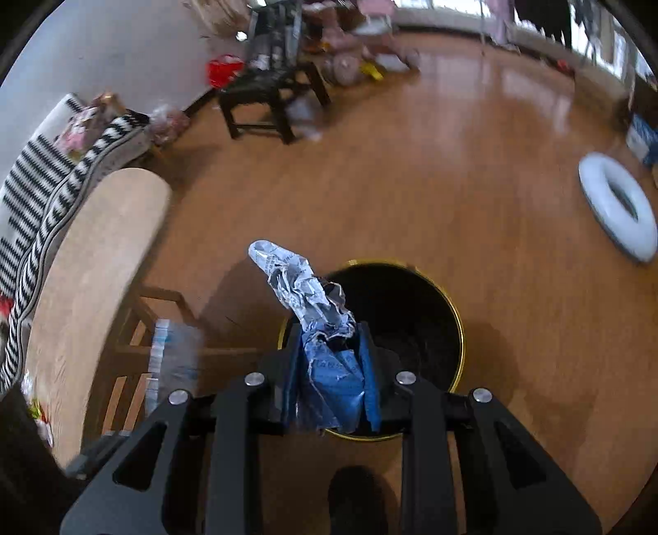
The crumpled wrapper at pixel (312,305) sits 132 mm from the camera.
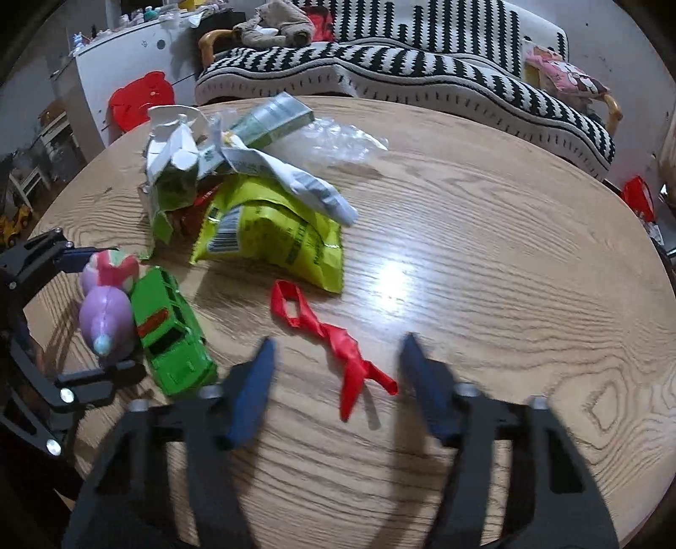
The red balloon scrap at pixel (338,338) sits 122 mm from the camera.
